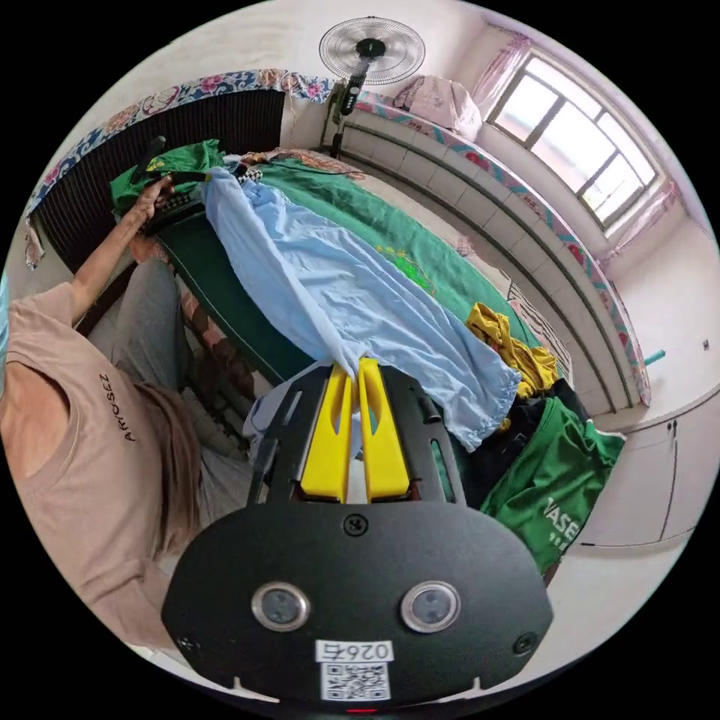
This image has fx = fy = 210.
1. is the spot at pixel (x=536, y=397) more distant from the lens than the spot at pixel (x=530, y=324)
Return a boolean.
False
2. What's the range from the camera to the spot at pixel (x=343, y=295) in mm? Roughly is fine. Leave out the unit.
604
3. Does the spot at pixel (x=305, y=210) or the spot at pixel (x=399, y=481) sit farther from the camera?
spot at pixel (x=305, y=210)
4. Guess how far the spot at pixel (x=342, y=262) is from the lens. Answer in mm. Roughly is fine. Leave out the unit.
630
